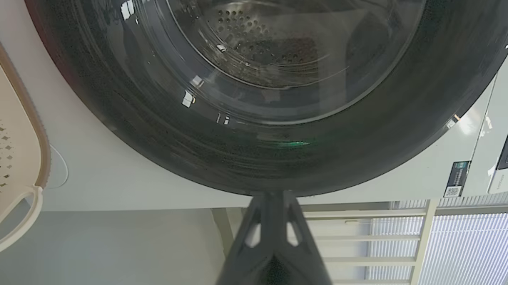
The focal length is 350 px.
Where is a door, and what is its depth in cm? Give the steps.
Pixel: (102, 73)
Edge pixels: (46, 45), (506, 45)
Apparent size = 506 - 46 = 460 px
Physical size ≈ 46.9 cm
Depth = focal length * physical size / apparent size = 350 * 46.9 / 460 = 35.7 cm
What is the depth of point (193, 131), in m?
0.428
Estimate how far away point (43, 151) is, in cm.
46.1
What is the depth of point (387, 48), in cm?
38.8
